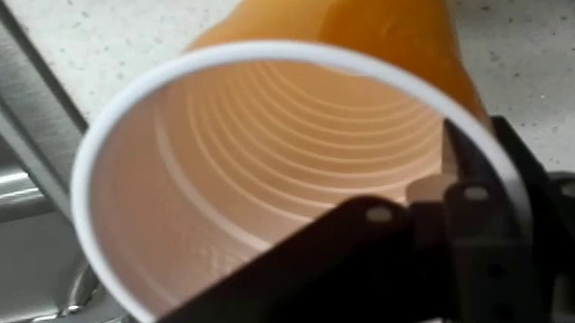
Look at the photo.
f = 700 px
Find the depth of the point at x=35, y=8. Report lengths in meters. ~0.299 meters
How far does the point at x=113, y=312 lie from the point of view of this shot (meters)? ~0.440 meters
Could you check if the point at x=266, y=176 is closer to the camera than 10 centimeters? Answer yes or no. no
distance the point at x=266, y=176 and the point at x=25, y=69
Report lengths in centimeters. ~16.7 centimeters
